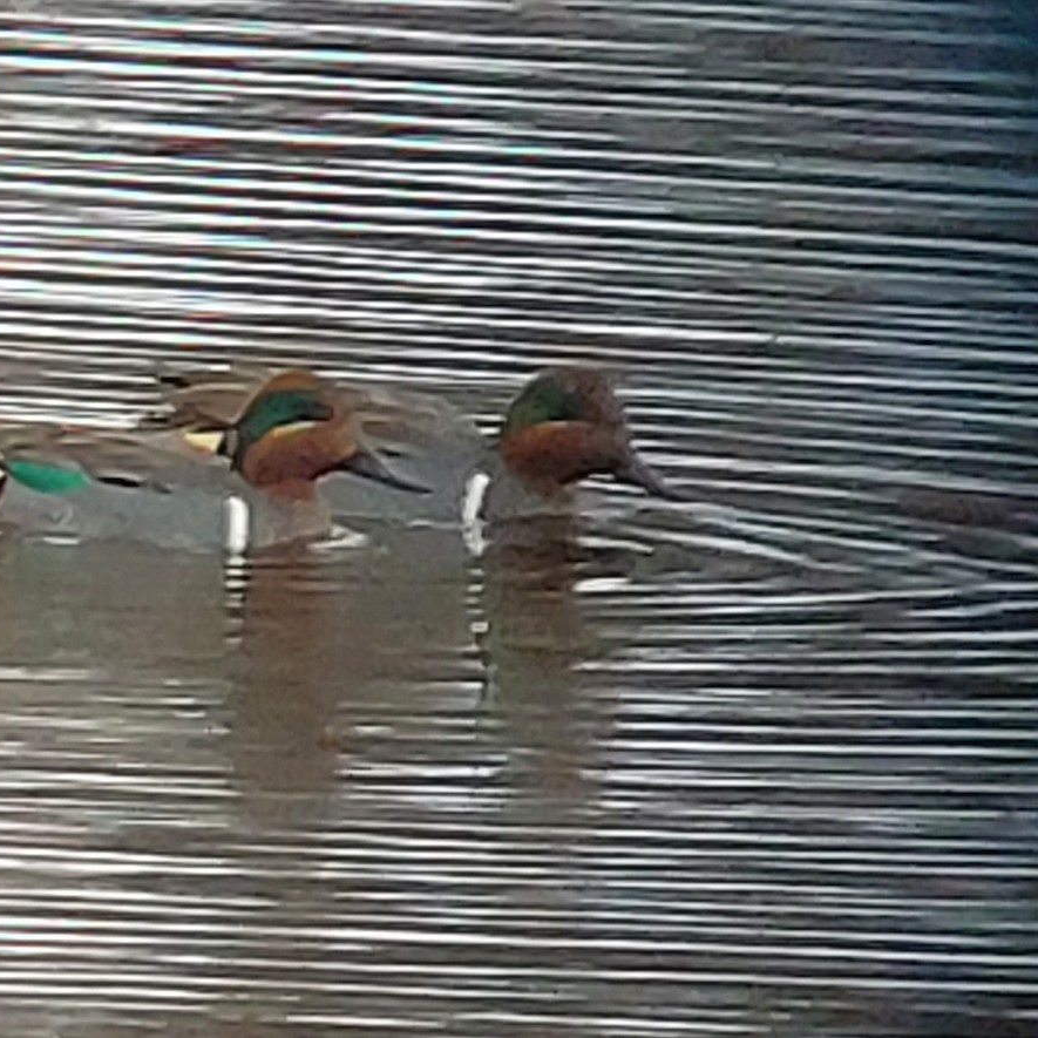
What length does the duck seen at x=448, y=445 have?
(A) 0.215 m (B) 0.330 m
B
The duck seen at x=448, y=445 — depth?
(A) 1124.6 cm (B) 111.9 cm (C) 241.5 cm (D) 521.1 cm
C
